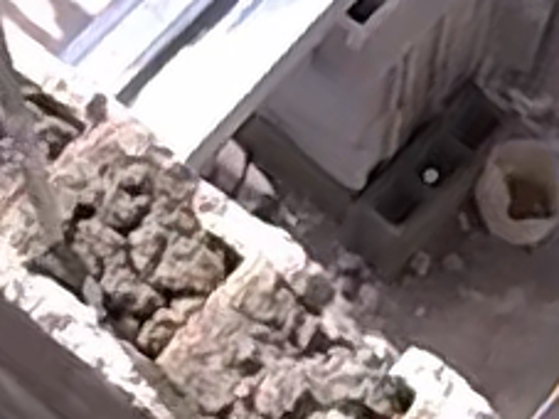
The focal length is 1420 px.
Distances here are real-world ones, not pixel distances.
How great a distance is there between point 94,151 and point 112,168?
1.4 cm

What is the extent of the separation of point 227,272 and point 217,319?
0.086 ft

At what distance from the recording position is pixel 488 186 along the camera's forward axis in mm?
2763

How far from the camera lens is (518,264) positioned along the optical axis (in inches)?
109.89

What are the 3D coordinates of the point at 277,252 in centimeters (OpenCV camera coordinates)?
(-0.1, 2.3, 74.0)

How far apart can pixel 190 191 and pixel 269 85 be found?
5.410 ft

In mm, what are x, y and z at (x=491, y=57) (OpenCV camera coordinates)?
(430, -308, 2921)

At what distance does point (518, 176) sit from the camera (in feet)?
8.988

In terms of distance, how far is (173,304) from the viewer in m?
0.722

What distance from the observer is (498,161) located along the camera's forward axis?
2734 millimetres

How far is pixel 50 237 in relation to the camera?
72.4cm

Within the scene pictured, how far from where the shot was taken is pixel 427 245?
9.080 ft

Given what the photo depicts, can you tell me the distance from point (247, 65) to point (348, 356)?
2.638ft

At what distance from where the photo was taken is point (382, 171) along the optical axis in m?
2.576

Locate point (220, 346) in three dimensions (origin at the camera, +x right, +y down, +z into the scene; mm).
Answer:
(-30, 69, 715)

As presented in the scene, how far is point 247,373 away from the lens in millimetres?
710

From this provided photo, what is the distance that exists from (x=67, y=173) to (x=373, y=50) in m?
1.606
